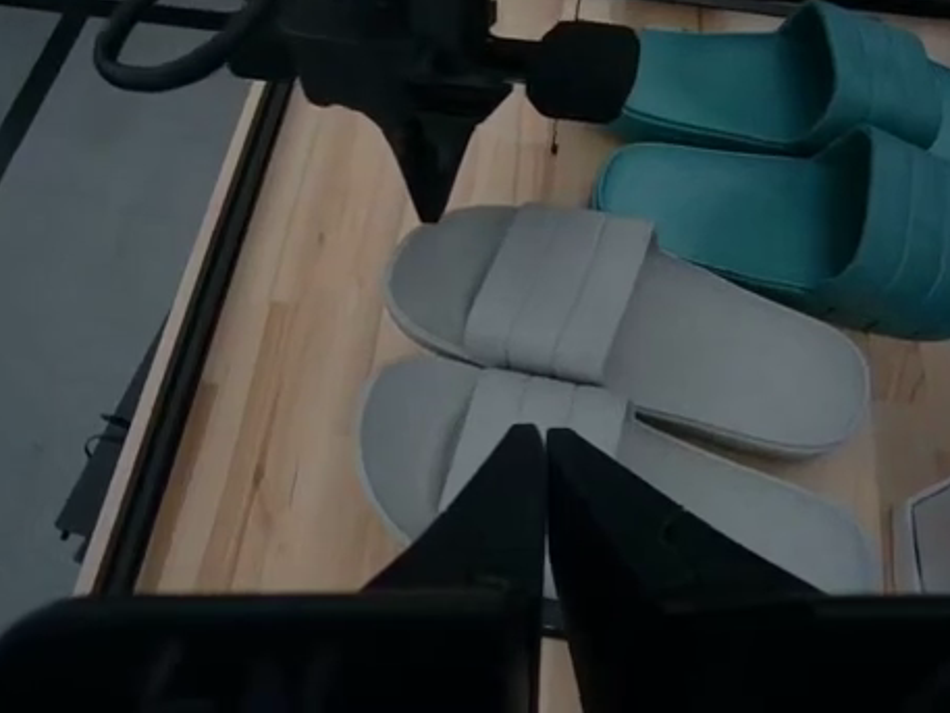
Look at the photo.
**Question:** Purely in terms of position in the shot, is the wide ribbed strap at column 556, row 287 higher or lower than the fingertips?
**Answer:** higher

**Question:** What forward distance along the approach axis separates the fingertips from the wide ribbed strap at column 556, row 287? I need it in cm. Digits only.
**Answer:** 22.3

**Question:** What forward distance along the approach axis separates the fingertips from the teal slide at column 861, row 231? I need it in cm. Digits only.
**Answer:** 26.7

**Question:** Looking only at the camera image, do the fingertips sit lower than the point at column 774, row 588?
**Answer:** no

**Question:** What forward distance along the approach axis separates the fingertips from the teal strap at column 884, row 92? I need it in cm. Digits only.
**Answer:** 31.7

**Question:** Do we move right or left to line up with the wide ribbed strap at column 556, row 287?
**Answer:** right

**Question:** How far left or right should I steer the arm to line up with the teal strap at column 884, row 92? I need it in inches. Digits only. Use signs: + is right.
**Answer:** 8.8

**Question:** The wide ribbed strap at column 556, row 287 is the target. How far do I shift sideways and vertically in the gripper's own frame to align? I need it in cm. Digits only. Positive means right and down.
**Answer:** 2.6, 3.1

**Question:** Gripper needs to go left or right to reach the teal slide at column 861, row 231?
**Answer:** right

